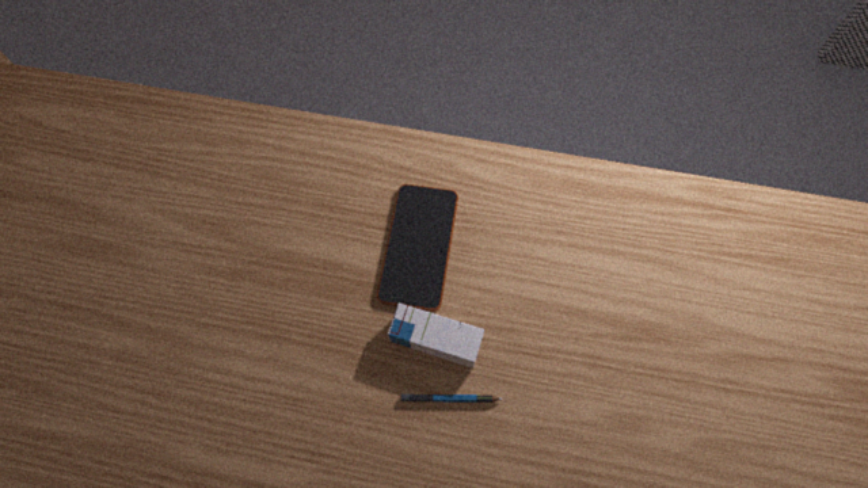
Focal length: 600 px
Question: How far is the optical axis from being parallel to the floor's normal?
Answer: 23°.

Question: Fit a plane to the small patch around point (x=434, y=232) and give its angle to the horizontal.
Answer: 0°.

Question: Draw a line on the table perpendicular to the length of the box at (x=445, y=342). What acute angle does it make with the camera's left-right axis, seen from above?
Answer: 69°.

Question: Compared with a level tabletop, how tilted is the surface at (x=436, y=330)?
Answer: 0°.

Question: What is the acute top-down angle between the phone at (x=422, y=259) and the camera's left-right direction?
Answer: 81°.

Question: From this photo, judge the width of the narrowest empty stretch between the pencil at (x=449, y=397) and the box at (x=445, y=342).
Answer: 2.9 centimeters.

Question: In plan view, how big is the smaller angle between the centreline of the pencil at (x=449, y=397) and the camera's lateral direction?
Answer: 1°.

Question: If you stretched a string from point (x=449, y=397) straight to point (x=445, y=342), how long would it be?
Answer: 5.9 centimeters.

